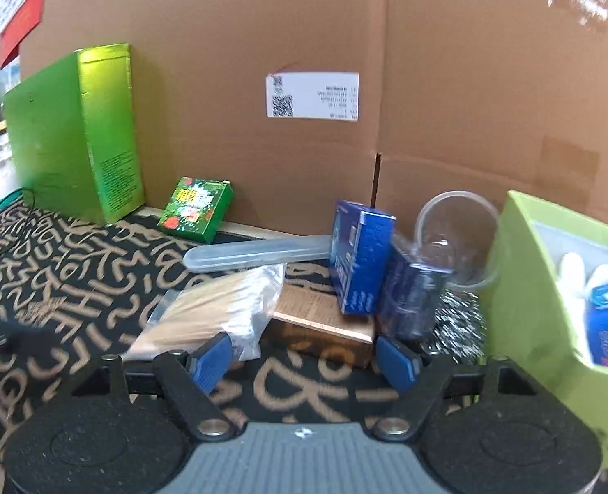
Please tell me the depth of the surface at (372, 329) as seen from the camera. Around 16.4 cm.
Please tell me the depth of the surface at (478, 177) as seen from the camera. Around 22.5 cm.
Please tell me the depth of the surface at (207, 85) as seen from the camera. Around 25.7 cm.
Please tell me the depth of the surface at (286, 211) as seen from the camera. Around 30.2 cm.
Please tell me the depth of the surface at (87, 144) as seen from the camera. Around 25.1 cm.
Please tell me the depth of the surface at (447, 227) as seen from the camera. Around 25.6 cm.
